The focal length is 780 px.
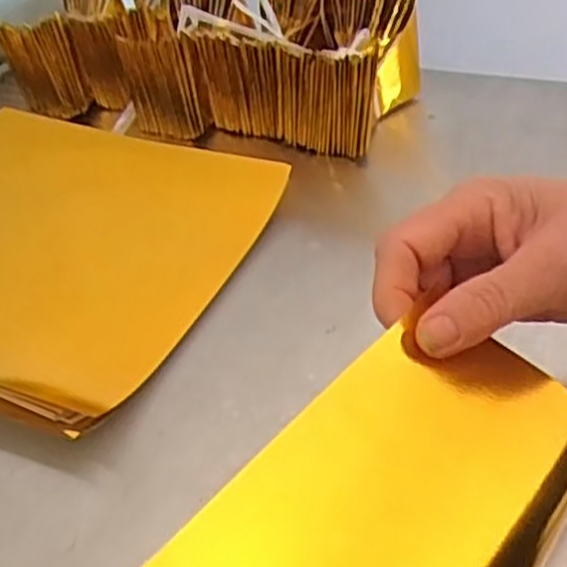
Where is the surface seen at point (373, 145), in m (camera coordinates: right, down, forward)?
(0.063, -0.097, 0.546)

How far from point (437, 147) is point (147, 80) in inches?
8.09

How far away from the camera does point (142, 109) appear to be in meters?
0.57

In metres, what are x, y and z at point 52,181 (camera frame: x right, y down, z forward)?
(-0.136, -0.060, 0.464)

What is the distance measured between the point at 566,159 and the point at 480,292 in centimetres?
26.2

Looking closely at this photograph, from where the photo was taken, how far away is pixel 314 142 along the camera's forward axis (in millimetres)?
530

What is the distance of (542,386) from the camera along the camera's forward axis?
29.4cm

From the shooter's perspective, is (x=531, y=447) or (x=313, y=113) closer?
(x=531, y=447)

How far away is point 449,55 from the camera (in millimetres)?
876

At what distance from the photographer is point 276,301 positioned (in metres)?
0.43

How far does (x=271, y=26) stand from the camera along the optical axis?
54.1cm

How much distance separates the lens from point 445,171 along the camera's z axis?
1.729ft

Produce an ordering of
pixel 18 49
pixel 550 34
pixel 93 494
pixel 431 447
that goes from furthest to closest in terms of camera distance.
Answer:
pixel 550 34 → pixel 18 49 → pixel 93 494 → pixel 431 447

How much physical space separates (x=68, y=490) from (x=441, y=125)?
1.121 ft

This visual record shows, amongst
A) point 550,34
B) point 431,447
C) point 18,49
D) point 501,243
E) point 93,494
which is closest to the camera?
point 431,447

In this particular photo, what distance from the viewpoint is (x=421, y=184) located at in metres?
0.53

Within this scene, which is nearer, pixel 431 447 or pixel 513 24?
pixel 431 447

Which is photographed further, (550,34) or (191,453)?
(550,34)

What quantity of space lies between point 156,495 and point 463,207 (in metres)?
0.18

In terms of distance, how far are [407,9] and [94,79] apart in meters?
0.24

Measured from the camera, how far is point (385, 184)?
531 mm

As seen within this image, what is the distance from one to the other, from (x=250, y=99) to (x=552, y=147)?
205mm

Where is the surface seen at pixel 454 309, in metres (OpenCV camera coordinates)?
(0.063, 0.010, 0.286)
